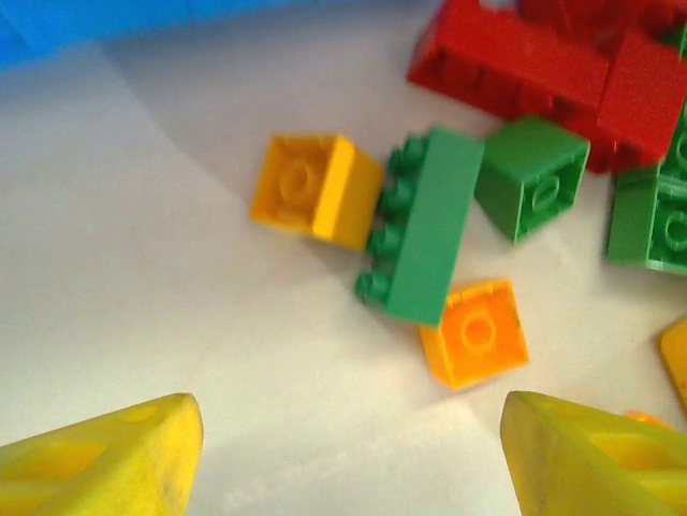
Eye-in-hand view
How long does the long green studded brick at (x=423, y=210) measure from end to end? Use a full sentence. At its longest, the long green studded brick at (x=423, y=210) measures roughly 6.2 cm.
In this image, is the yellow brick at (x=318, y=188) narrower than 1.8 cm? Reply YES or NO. NO
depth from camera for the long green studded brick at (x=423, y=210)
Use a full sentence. In this image, the depth of the long green studded brick at (x=423, y=210) is roughly 13.4 cm.
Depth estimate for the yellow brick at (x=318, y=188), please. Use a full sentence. The range from the camera to the yellow brick at (x=318, y=188) is 13.6 cm.
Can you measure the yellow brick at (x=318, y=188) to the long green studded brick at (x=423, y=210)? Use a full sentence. Going straight from the yellow brick at (x=318, y=188) to the long green studded brick at (x=423, y=210) covers 3.4 cm.
